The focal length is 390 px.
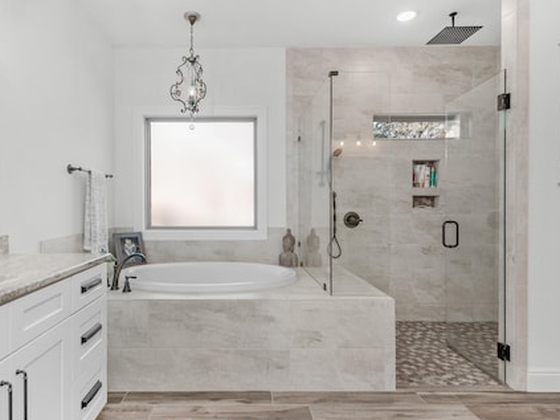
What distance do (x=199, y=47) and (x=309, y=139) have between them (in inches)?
53.8

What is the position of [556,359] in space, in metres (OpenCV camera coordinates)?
(1.63, 0.89, 2.52)

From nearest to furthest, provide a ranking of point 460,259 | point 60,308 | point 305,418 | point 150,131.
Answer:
point 60,308, point 305,418, point 460,259, point 150,131

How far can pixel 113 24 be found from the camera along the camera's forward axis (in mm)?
3024

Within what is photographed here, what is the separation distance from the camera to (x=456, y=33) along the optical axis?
3.41m

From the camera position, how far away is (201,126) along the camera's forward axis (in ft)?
12.4

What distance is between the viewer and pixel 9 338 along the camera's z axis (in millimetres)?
1126

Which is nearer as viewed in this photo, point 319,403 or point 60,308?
point 60,308

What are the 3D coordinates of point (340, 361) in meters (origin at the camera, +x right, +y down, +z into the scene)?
(0.36, 0.92, 2.42)

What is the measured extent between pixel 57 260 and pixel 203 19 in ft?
7.24

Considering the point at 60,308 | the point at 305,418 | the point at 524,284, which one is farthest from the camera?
the point at 524,284

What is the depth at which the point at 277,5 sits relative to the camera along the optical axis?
2.88 metres

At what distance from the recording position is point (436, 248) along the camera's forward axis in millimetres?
3908

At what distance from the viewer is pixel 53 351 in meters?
1.41

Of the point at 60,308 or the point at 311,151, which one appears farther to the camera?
the point at 311,151

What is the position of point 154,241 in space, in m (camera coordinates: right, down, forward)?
(-1.20, 0.30, 3.58)

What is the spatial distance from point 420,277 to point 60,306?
3283mm

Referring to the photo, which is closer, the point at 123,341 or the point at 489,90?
the point at 123,341

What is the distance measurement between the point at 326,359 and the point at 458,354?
48.6 inches

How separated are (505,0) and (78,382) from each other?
10.5 ft

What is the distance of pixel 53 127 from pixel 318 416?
231 centimetres

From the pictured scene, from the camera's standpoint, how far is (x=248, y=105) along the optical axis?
11.9ft

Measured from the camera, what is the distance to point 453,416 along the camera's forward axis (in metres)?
2.18
